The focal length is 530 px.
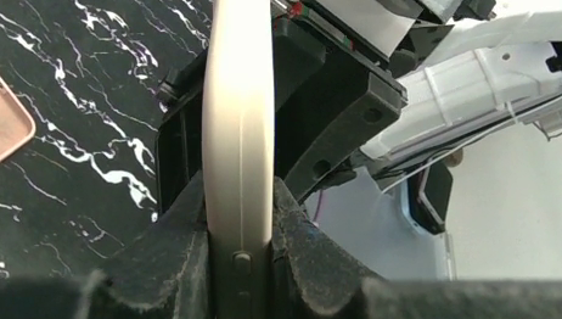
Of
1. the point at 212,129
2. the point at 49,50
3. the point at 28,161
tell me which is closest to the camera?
the point at 212,129

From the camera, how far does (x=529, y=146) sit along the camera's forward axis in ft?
8.92

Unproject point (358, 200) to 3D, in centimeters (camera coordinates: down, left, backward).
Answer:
(6.1, -11.7, -82.4)

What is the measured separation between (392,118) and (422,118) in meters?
0.32

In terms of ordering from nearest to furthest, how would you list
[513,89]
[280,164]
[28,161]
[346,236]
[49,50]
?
[280,164] → [28,161] → [49,50] → [513,89] → [346,236]

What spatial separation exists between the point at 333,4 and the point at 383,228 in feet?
2.26

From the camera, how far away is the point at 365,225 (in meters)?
0.81

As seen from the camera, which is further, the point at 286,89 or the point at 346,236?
the point at 346,236

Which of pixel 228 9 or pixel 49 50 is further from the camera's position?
pixel 49 50

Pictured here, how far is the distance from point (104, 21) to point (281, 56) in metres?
0.39

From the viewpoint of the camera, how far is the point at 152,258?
83mm

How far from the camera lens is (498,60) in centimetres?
48.9

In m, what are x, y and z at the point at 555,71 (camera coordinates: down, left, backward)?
(-0.079, -0.243, -0.474)

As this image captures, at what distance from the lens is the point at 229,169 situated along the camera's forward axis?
0.303 feet

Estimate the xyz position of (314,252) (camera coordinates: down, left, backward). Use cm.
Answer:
(1.5, -0.5, -8.8)

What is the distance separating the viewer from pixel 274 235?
3.91 inches

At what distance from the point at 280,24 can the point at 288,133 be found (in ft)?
0.19

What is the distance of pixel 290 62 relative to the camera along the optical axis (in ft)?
0.66

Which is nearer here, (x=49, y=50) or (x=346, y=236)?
(x=49, y=50)

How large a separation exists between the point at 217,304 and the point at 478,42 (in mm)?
337

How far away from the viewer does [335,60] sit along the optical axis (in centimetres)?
21.4

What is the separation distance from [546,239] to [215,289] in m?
2.43

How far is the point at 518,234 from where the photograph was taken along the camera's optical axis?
2.32 metres
